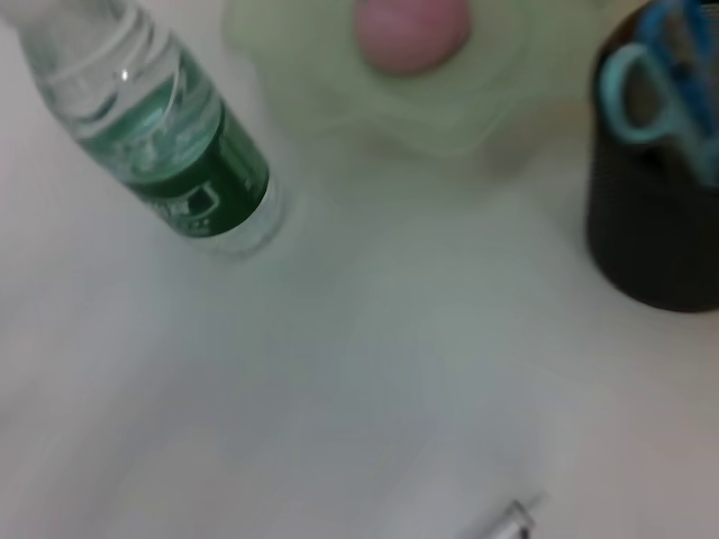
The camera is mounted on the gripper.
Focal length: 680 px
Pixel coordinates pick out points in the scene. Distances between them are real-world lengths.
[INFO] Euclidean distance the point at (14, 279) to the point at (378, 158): 0.21 metres
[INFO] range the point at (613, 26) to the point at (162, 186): 0.24 metres
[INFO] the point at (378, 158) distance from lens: 0.36 metres
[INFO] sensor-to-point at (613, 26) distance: 0.35 metres
